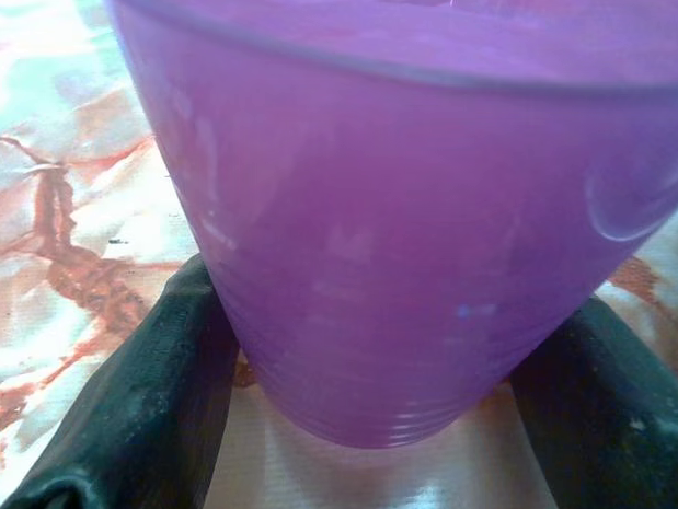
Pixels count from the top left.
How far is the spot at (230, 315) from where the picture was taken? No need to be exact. 8 cm.
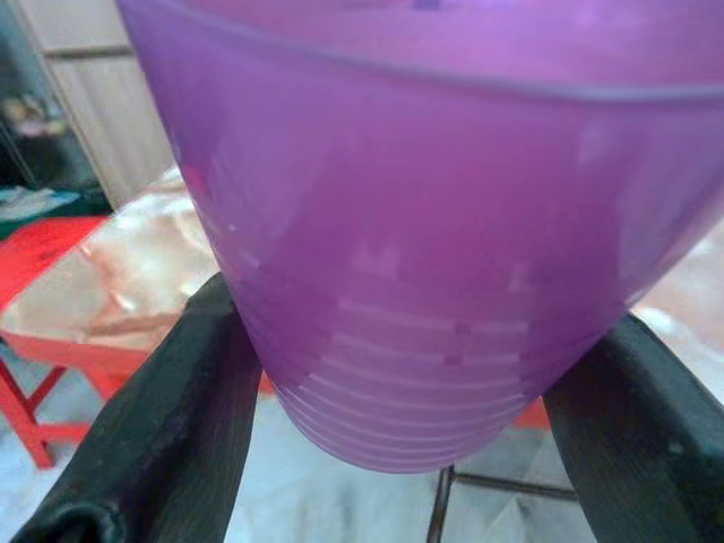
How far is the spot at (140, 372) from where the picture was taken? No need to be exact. 6 cm.
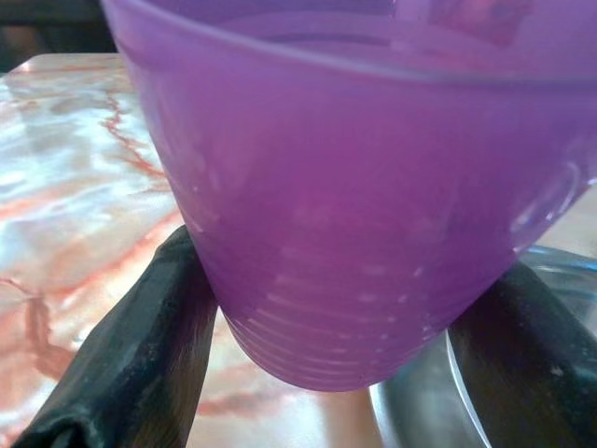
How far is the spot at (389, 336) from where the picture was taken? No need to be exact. 7 cm.
